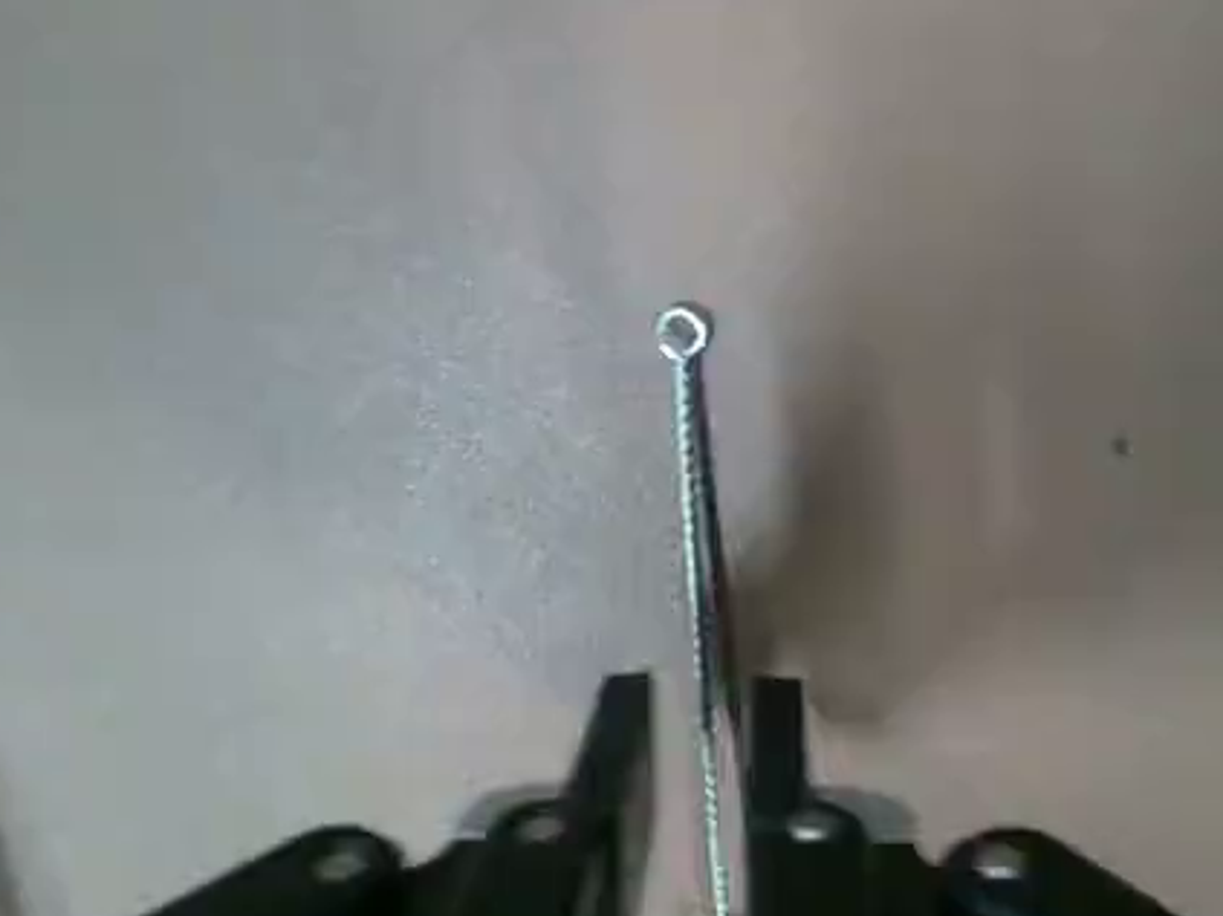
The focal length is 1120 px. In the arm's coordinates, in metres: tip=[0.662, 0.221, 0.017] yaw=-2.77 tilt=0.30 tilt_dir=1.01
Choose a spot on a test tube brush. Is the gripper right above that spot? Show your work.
Test tube brush: pixel (683, 481)
Going straight down, the gripper lands at: (715, 711)
Error right in the image ≈ -0.005 m
Error up in the image ≈ 0.034 m
Image right, in the arm's axes = (cos(yaw), sin(yaw)) = (cos(-2.77), sin(-2.77)) = (-0.932, -0.363)
Image up, in the arm's axes = (-sin(yaw), cos(yaw)) = (0.363, -0.932)
Move = error right · image right + error up · image up = -0.005 · (-0.932, -0.363) + 0.034 · (0.363, -0.932) = (0.017, -0.030) m
Target = tip + move = (0.662, 0.221) + (0.017, -0.030) = (0.679, 0.191) m
Distance to move = √(0.017² + (-0.030)²) = 0.034 m
Lined up (within 0.02 m)? 0.034 ≥ 0.02, so no
